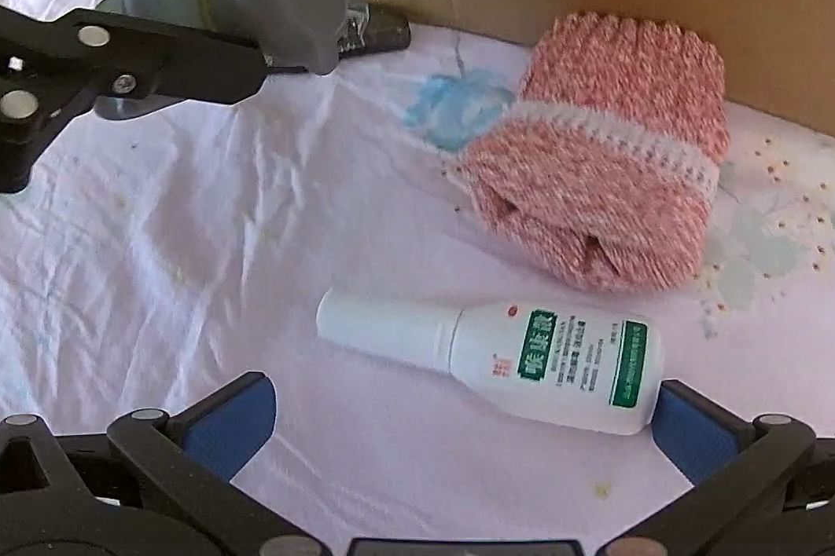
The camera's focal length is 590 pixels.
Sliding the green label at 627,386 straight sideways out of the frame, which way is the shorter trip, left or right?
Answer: Right
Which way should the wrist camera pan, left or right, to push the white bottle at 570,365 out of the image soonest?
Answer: Left
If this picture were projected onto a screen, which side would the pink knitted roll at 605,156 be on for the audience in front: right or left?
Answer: Right
